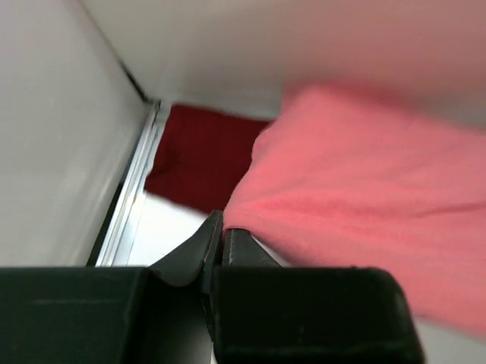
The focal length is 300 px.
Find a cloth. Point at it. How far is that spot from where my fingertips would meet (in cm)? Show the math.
Where the fingertips would meet: at (226, 218), depth ≈ 14.9 cm
Cloth: at (203, 157), depth ≈ 54.2 cm
Ahead = object depth - fingertip depth = 54.2 - 14.9 = 39.3 cm
Right of the fingertips ≈ -5.6 cm
Down from the fingertips ≈ -6.7 cm
Straight-line distance = √(ahead² + right² + down²) = √(39.3² + (-5.6)² + (-6.7)²) = 40.3 cm
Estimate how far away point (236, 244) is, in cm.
9.8
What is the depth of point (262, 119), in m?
0.558
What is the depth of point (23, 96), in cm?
39.5
